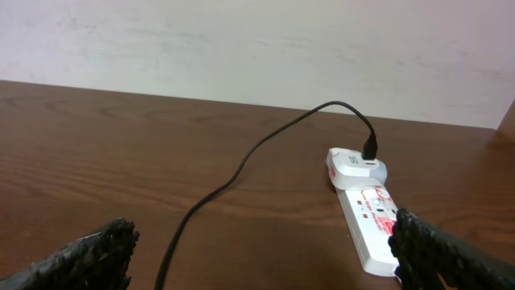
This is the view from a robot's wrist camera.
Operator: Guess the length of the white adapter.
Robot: 0.156 meters.
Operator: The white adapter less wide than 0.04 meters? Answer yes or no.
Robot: No.
